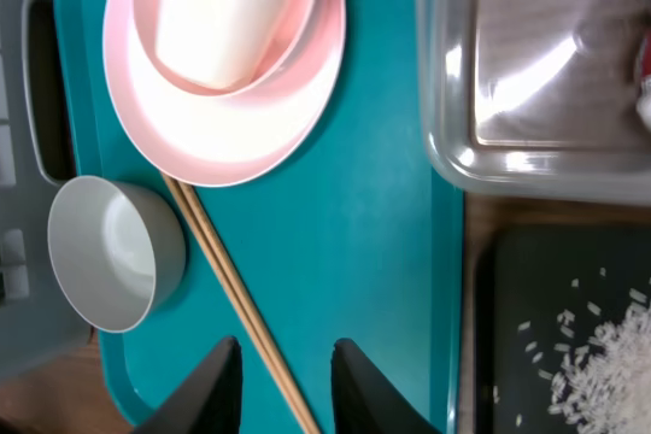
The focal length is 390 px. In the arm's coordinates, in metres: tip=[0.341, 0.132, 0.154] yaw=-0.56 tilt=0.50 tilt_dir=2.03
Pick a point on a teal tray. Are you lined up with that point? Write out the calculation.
Teal tray: pixel (340, 228)
Spot straight below the gripper: (397, 232)
Gap right in the image ≈ -0.036 m
Gap up in the image ≈ 0.000 m
Image right, in the arm's axes = (cos(yaw), sin(yaw)) = (cos(-0.56), sin(-0.56)) = (0.847, -0.531)
Image up, in the arm's axes = (-sin(yaw), cos(yaw)) = (0.531, 0.847)
Move = gap right × image right + gap up × image up = -0.036 × (0.847, -0.531) + 0.000 × (0.531, 0.847) = (-0.030, 0.019) m
Goal = tip + move = (0.341, 0.132) + (-0.030, 0.019) = (0.311, 0.151) m
Length of the move = √((-0.030)² + 0.019²) = 0.036 m
Lined up (within 0.02 m)? 0.036 ≥ 0.02, so no
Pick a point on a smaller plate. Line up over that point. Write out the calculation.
Smaller plate: pixel (213, 140)
Spot straight below the gripper: (397, 232)
Gap right in the image ≈ -0.130 m
Gap up in the image ≈ 0.055 m
Image right, in the arm's axes = (cos(yaw), sin(yaw)) = (cos(-0.56), sin(-0.56)) = (0.847, -0.531)
Image up, in the arm's axes = (-sin(yaw), cos(yaw)) = (0.531, 0.847)
Move = gap right × image right + gap up × image up = -0.130 × (0.847, -0.531) + 0.055 × (0.531, 0.847) = (-0.081, 0.116) m
Goal = tip + move = (0.341, 0.132) + (-0.081, 0.116) = (0.260, 0.248) m
Length of the move = √((-0.081)² + 0.116²) = 0.141 m
Already lined up (within 0.02 m)? 0.141 ≥ 0.02, so no
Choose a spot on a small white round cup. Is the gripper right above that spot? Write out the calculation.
Small white round cup: pixel (115, 235)
Spot straight below the gripper: (397, 232)
Gap right in the image ≈ -0.240 m
Gap up in the image ≈ -0.027 m
Image right, in the arm's axes = (cos(yaw), sin(yaw)) = (cos(-0.56), sin(-0.56)) = (0.847, -0.531)
Image up, in the arm's axes = (-sin(yaw), cos(yaw)) = (0.531, 0.847)
Move = gap right × image right + gap up × image up = -0.240 × (0.847, -0.531) + (-0.027) × (0.531, 0.847) = (-0.218, 0.105) m
Goal = tip + move = (0.341, 0.132) + (-0.218, 0.105) = (0.123, 0.237) m
Length of the move = √((-0.218)² + 0.105²) = 0.242 m
Lined up (within 0.02 m)? 0.242 ≥ 0.02, so no
